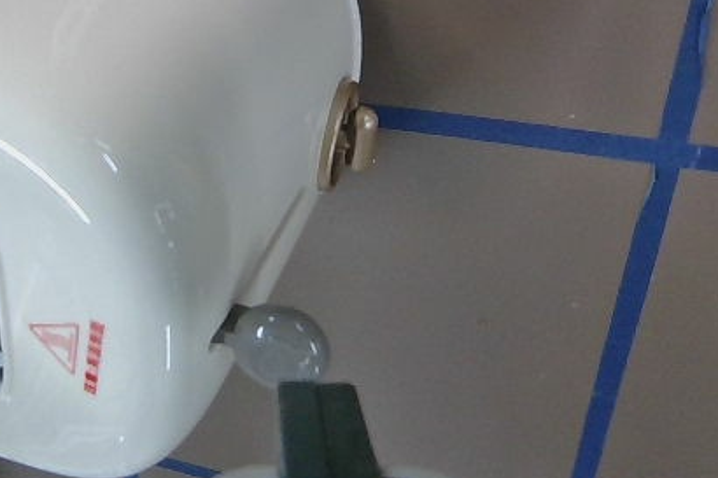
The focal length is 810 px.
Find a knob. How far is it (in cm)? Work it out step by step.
Pixel: (279, 340)
Endpoints: (223, 345), (328, 345)
Apparent size = 328 − 223 = 105 px
Physical size ≈ 2.6 cm
Depth = focal length × physical size ÷ apparent size = 810 × 2.6 ÷ 105 = 20.1 cm
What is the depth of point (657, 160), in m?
0.293
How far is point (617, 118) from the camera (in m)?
0.291
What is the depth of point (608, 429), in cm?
36.1
